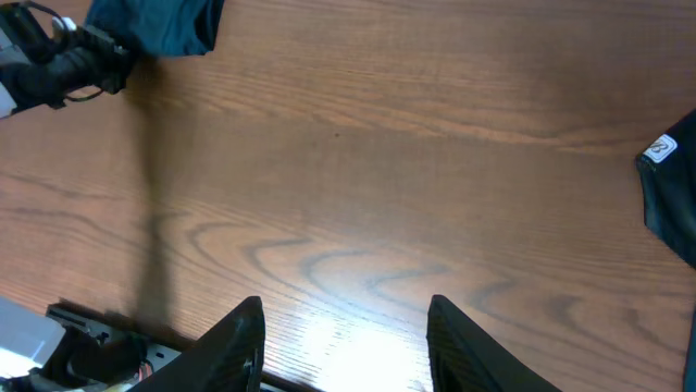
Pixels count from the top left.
<question>From where this photo was taken, how far away is point (209, 183)? Answer in a sentence.</question>
<answer>It's roughly 59.0 centimetres from the lens.</answer>
<question>What is the distance between the camera and point (631, 333)? Answer in a sentence.</question>
<answer>The camera is 40.4 centimetres from point (631, 333).</answer>
<question>Compute the depth of point (527, 150) in camera coordinates. Tell me briefly.</question>
<answer>Approximately 46.7 centimetres.</answer>
<question>How far is point (631, 117) to point (631, 333)? Answer in a sentence.</question>
<answer>They're about 26.3 centimetres apart.</answer>
<question>How far away does point (469, 286) sit from the point where this was shot? Tell me briefly.</question>
<answer>45.8 centimetres.</answer>
